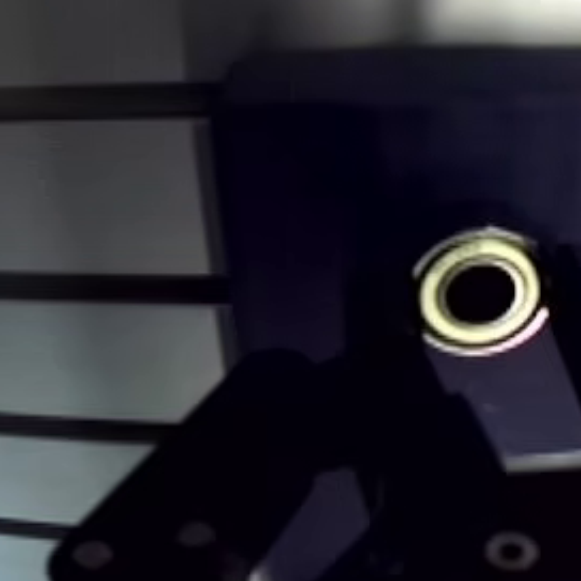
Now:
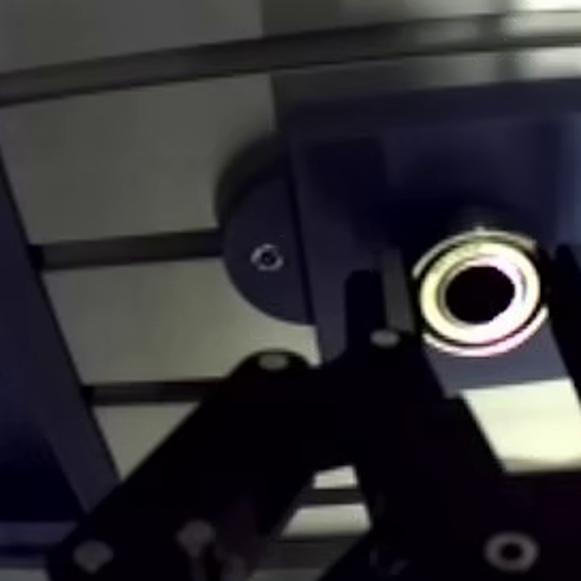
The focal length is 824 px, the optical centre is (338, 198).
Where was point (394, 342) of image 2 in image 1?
on the gripper
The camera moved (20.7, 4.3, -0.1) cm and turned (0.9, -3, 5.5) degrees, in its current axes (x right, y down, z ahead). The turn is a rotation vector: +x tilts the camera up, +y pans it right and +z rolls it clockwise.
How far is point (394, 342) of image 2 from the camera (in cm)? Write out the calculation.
Match in image 1: it moves with the camera, so can't triangulate
Depth by eye ≈ 13.4 cm
